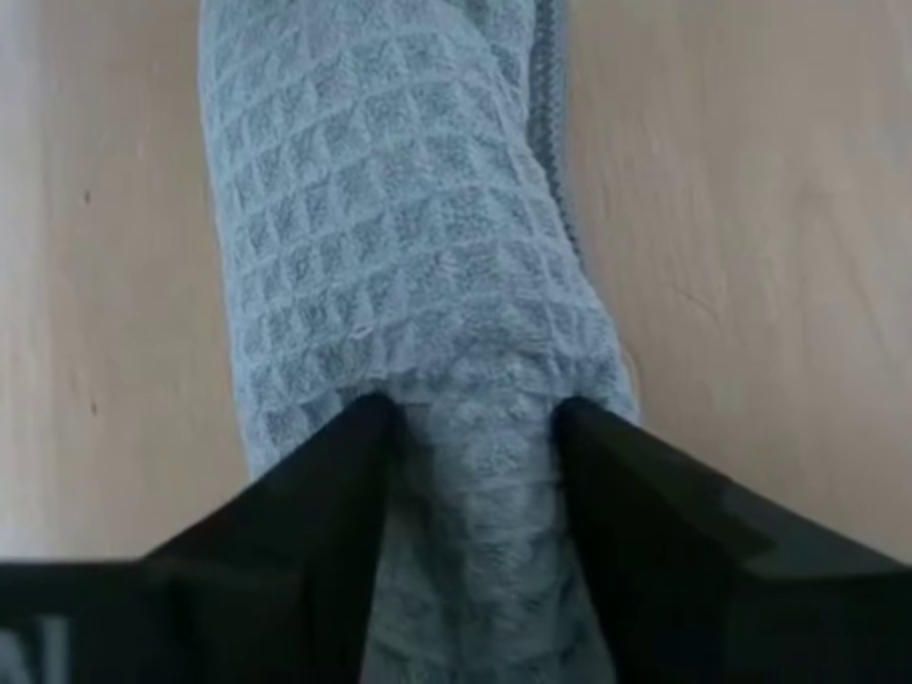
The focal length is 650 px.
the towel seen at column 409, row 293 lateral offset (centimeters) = 1.2 to the left
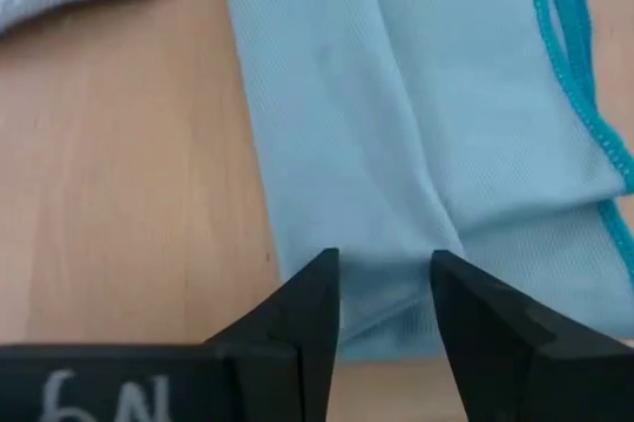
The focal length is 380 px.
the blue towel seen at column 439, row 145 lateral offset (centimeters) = 2.1 to the right
